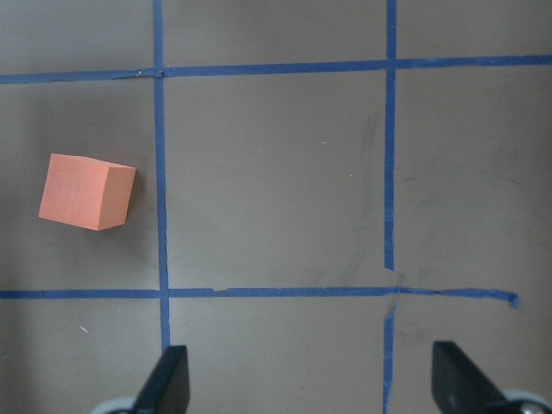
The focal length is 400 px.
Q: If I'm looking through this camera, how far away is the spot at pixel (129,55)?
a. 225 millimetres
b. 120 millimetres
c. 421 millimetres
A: c
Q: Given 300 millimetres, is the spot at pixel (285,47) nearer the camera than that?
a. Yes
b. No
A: b
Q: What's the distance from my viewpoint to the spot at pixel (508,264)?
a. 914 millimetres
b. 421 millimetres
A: b
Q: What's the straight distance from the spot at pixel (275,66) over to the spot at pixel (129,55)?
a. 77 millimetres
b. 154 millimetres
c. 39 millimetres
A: b
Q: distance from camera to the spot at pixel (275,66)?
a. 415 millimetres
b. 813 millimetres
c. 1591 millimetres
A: a
